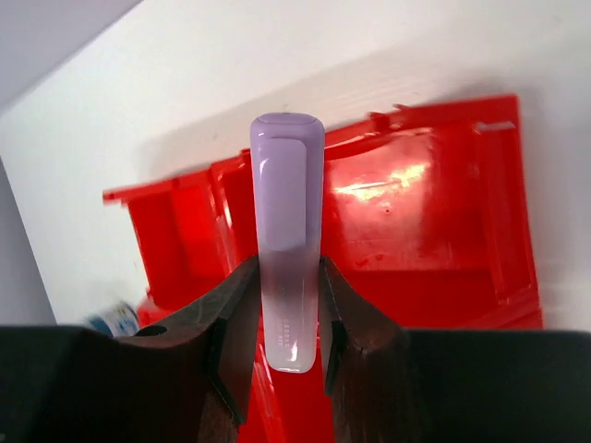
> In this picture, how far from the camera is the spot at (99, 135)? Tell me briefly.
43.3 cm or so.
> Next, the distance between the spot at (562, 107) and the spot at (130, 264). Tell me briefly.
About 46.6 cm.
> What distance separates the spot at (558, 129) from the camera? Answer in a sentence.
It's 20.2 cm away.
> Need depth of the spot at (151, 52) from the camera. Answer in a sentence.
The spot at (151, 52) sits about 35.4 cm away.
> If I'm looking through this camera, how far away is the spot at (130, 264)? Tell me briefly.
About 46.2 cm from the camera.
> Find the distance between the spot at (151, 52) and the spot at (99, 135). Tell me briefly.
About 14.1 cm.
